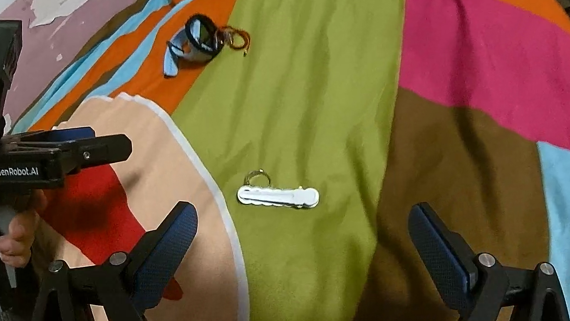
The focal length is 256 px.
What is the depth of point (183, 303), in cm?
12.0
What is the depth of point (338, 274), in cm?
13.8
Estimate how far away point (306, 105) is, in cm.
22.6
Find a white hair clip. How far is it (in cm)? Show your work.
Pixel: (278, 196)
Edges: (242, 186), (317, 192)
Apparent size = sqrt((317 - 242)^2 + (192 - 186)^2) = 75 px
Physical size ≈ 5.6 cm
Depth = focal length * physical size / apparent size = 256 * 5.6 / 75 = 19.1 cm
